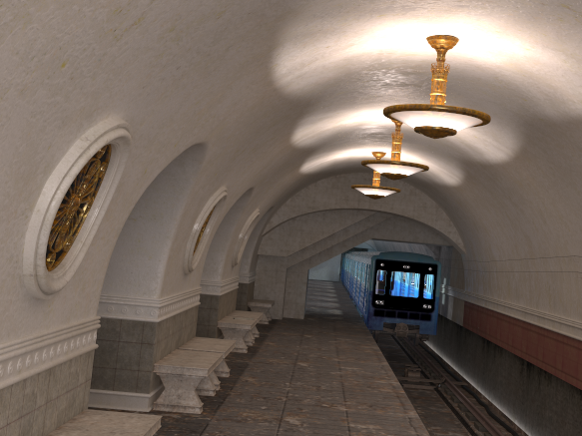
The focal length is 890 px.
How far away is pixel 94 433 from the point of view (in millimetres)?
6427

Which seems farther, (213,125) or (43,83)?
(213,125)

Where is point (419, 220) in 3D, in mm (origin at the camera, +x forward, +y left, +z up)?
(22480, -3287, -76)

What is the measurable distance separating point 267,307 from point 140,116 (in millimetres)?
16510

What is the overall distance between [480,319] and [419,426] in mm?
10744

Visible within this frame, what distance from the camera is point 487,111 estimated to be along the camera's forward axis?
435 inches

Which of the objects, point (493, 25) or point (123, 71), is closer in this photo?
point (123, 71)

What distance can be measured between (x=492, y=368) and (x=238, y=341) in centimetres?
637

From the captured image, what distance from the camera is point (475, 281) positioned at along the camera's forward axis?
21601mm

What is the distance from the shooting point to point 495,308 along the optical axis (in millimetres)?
18977

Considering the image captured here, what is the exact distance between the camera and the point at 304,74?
8796 mm

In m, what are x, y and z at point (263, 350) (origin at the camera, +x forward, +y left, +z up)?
(16.64, 0.50, -2.44)

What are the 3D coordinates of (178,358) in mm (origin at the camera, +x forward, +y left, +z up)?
(10722, 1326, -1656)

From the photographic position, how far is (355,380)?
1372 cm

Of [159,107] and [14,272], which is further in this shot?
[159,107]

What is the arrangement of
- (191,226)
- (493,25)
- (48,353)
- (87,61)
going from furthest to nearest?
(191,226) → (493,25) → (48,353) → (87,61)

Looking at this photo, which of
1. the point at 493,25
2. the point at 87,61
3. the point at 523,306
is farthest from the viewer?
the point at 523,306

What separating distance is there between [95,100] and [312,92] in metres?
5.11

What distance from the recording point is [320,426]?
9937mm

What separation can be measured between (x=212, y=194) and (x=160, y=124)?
14.8 feet

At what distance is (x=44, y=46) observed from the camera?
13.2 feet

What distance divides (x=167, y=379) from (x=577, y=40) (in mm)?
5804

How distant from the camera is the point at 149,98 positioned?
5.98 meters
